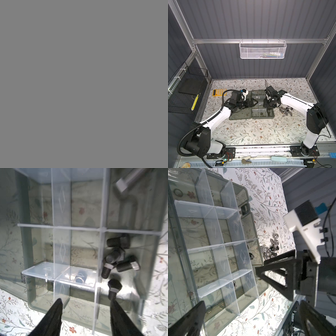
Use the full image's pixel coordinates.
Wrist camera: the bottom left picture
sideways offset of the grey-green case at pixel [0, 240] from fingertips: Left 21.5 centimeters.
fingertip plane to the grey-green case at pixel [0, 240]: 16.4 centimeters.
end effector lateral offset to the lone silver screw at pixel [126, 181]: Right 5.6 centimeters.
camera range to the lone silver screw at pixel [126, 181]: 12.5 centimeters.
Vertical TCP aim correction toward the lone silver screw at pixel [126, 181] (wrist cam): Up.
